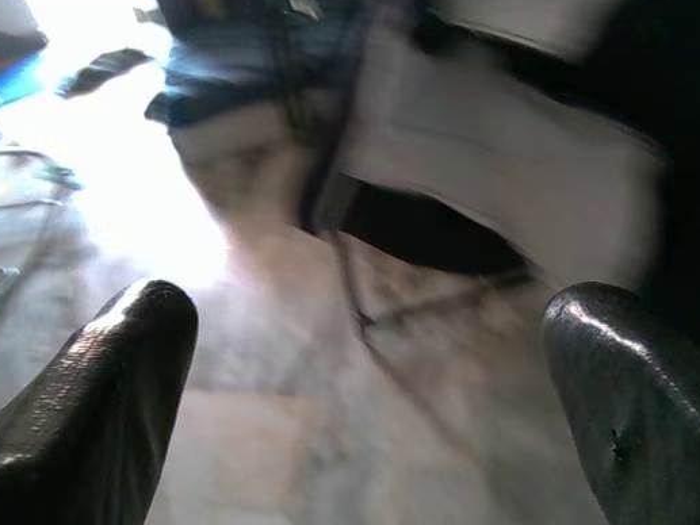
Question: Let me know the depth of pixel (696, 468). In centimetres, please.
Answer: About 6.0 centimeters.

Question: So how far away from us is pixel (417, 183) in this picture? In centimetres, please.
Answer: About 37.6 centimeters.

Question: What distance is pixel (111, 425) from the camera at? In centimetres, please.
Answer: About 6.5 centimeters.

Question: Please identify which of pixel (233, 353) and pixel (115, 522) is nearest the camera.
Answer: Pixel (115, 522).

Question: In terms of depth, which comes first from the camera: pixel (691, 451) or pixel (261, 413)?
Answer: Pixel (691, 451).

Question: What's the length of the vector from pixel (115, 522) to pixel (696, 468)? In centimetres, please.
Answer: About 6.8 centimeters.

